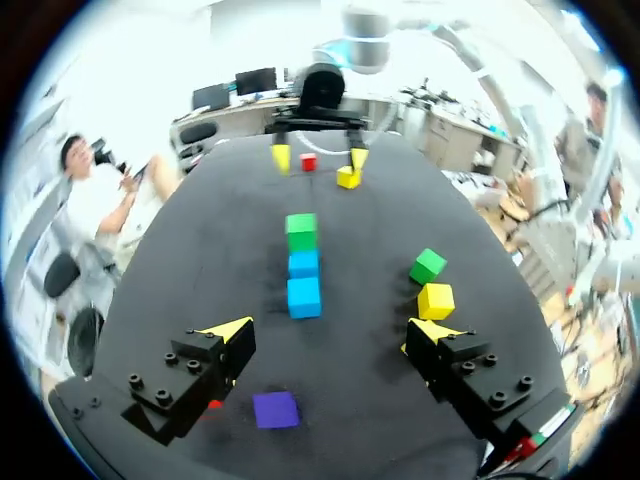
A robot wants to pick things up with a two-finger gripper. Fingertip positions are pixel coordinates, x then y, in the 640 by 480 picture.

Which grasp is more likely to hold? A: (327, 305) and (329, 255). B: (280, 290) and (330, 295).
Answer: B

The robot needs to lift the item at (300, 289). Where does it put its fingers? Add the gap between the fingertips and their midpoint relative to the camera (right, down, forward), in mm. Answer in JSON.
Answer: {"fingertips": [[281, 304], [330, 300]], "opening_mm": 53, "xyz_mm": [-26, 62, 218]}

